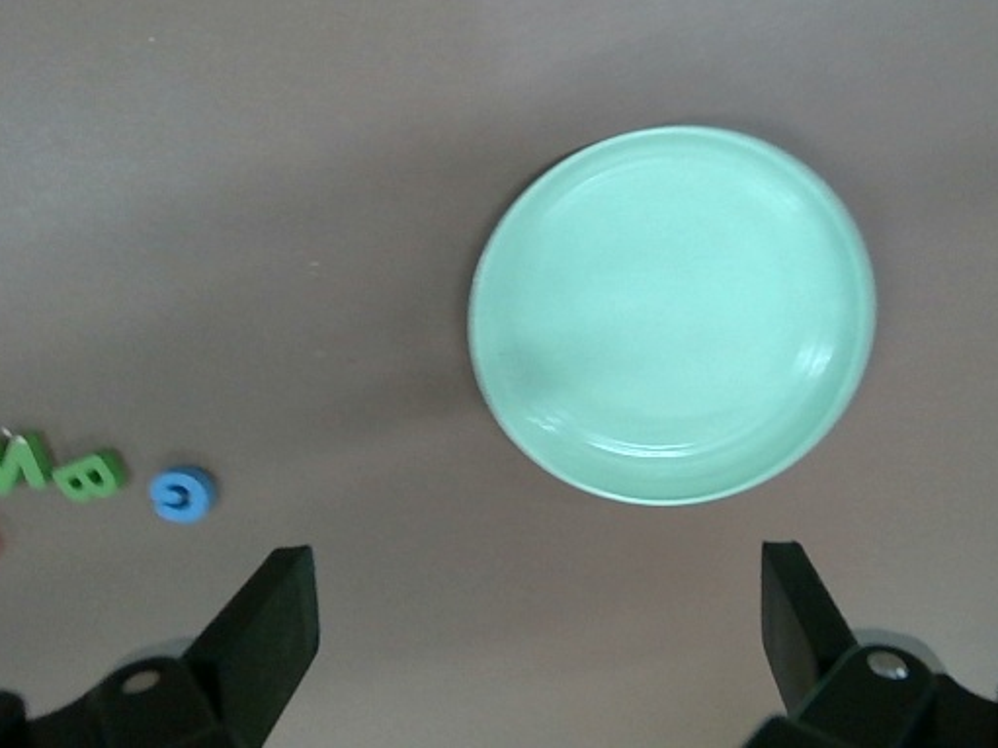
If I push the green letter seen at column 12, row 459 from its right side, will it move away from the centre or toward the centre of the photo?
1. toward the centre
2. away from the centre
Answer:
2. away from the centre
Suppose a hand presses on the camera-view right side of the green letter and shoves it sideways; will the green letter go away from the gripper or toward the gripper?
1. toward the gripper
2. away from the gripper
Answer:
2. away from the gripper
